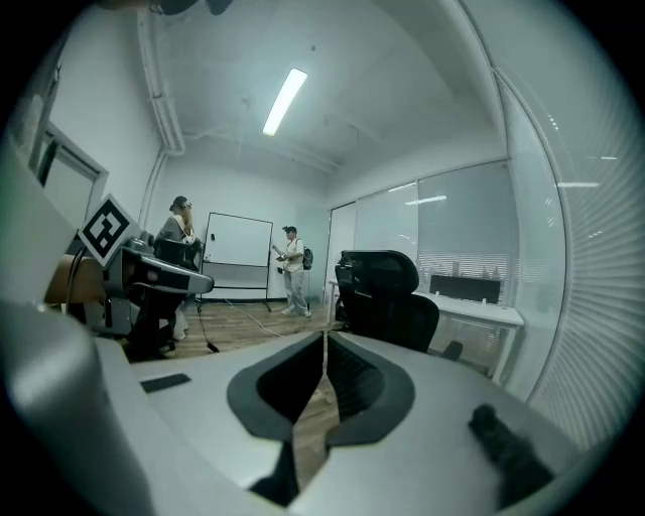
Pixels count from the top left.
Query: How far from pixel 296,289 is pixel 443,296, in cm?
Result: ~227.5 centimetres
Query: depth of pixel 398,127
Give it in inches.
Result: Around 86.9 inches.
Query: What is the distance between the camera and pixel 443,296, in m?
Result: 1.560 metres from the camera.
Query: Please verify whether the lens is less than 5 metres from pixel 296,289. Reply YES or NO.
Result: YES
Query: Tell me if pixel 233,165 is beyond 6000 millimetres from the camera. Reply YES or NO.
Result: NO
